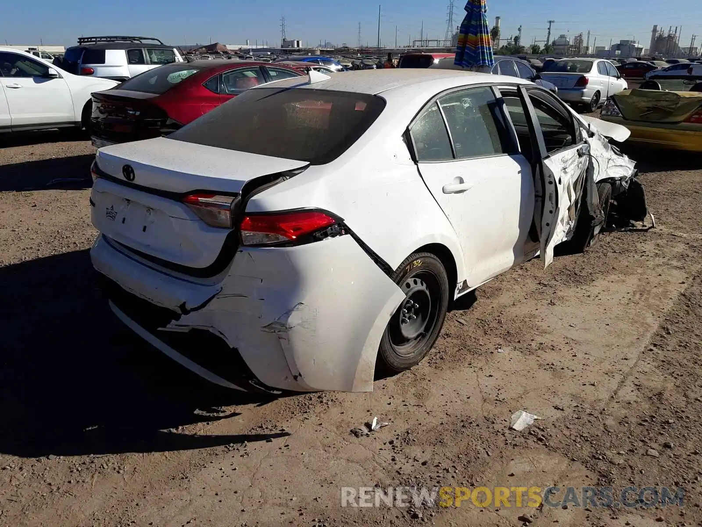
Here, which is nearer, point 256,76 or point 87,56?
point 256,76

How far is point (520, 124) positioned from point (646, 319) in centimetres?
192

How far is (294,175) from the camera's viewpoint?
280 cm

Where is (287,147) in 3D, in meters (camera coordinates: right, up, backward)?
(-0.34, 0.61, -3.13)

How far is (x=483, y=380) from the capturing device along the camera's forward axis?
3.52m

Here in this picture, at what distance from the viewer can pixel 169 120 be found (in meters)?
7.46

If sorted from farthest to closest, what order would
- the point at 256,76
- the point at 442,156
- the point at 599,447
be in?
the point at 256,76, the point at 442,156, the point at 599,447

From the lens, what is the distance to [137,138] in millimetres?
7375

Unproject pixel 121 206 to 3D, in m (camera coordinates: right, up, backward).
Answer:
(-1.21, 0.30, -3.14)

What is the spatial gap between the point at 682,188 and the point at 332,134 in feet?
22.4

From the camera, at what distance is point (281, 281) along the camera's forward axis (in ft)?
8.50

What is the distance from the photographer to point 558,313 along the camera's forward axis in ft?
14.5

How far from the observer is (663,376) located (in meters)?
3.56

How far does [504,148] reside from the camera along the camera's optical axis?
13.1 feet

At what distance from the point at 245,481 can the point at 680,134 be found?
8.67 m

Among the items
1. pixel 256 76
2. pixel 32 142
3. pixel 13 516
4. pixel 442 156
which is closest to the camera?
pixel 13 516

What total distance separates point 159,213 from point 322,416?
134cm

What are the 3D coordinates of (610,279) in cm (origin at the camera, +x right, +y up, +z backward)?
(220, -13, -504)

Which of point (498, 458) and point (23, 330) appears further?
point (23, 330)

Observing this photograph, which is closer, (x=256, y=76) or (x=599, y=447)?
(x=599, y=447)

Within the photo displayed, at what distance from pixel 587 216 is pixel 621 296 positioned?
857mm

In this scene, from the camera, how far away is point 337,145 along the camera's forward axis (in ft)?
10.1

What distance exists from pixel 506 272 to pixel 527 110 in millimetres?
1431
